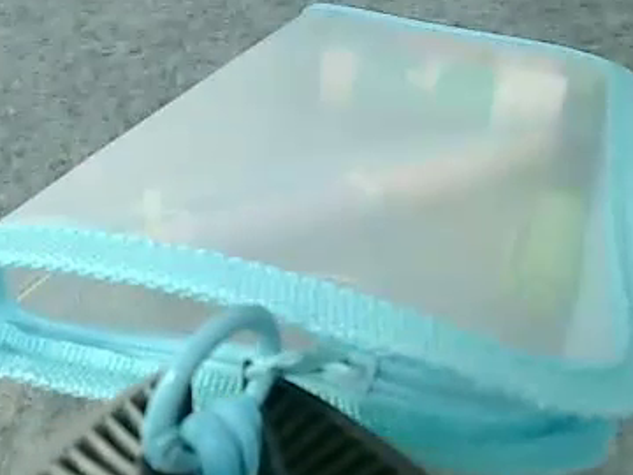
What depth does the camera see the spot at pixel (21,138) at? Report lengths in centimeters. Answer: 29.9
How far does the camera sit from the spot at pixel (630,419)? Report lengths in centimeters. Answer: 20.1
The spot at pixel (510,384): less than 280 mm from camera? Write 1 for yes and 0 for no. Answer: 1
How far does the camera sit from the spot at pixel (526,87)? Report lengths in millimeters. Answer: 253
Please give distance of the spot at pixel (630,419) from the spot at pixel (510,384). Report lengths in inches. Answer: 3.1
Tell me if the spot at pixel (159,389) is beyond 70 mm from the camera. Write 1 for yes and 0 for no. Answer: 1
